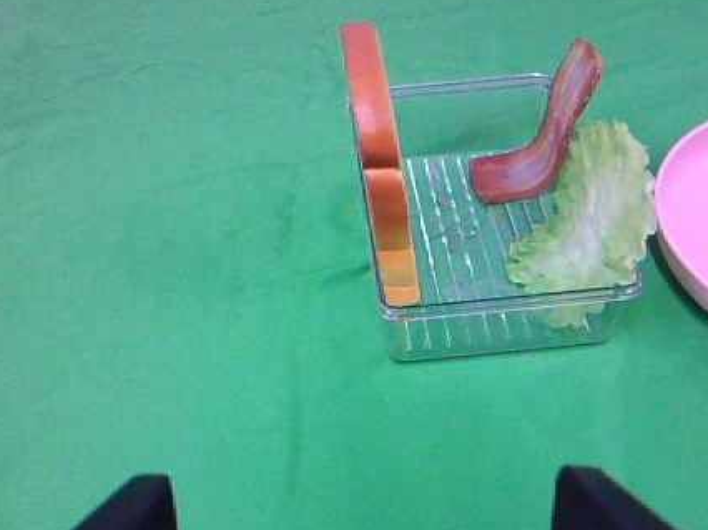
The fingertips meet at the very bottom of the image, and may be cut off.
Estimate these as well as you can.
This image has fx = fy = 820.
**What forward distance along the gripper's pointing direction separates the fingertips from the bacon strip at <545, 125>?**
42.6 centimetres

**State the lateral offset of the bacon strip at <545, 125> with respect to the gripper tips.**
right: 12.5 centimetres

